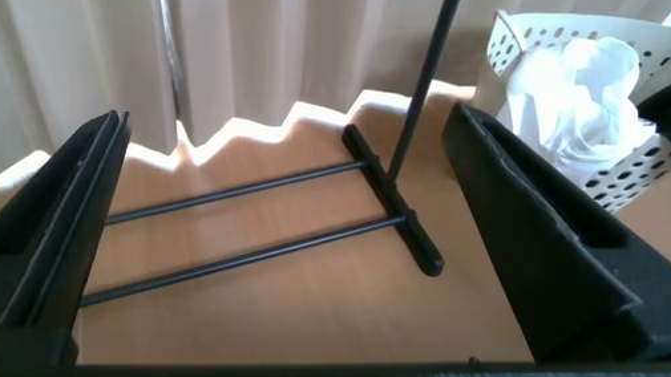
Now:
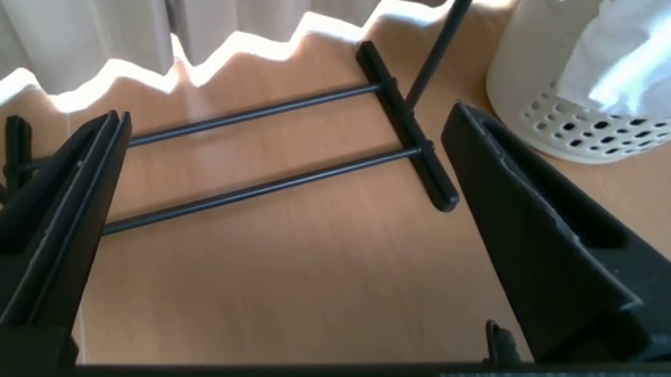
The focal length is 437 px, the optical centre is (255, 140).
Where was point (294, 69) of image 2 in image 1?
[286, 151]
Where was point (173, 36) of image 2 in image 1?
[178, 121]
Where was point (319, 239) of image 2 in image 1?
[313, 303]
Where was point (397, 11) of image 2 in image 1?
[377, 100]
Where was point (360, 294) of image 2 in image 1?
[355, 355]
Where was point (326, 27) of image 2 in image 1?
[314, 114]
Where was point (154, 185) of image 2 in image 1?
[157, 254]
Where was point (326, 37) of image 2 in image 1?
[314, 123]
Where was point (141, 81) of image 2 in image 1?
[147, 161]
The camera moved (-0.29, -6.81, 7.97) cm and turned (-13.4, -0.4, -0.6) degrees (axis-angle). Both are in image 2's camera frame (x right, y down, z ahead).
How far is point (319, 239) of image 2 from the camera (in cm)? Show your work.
Match in image 1: (313, 303)
Lens distortion: small
Without the rotation = (313, 303) rotated by (13.4, 0.4, 0.6) degrees = (312, 195)
Parallax in y = 195 - 239 = -44 px
Pixels from centre = 195 - 140 = 55 px
Depth = (focal length * move down - pixels from centre * move ahead) / parallax = (437 * (-6.81) - 55 * 7.97) / (-44) = (-2975.97 - 438.35) / (-44) = -3414.32 / (-44) = 77.6 cm
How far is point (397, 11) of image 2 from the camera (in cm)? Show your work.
Match in image 1: (377, 100)
Lens distortion: small
Without the rotation = (377, 100) rotated by (13.4, 0.4, 0.6) degrees = (388, -6)
Parallax in y = -6 - 11 = -17 px
Pixels from centre = -6 - 140 = -146 px
Depth = (focal length * move down - pixels from centre * move ahead) / parallax = (437 * (-6.81) - (-146) * 7.97) / (-17) = (-2975.97 - (-1163.62)) / (-17) = -1812.35 / (-17) = 106.6 cm
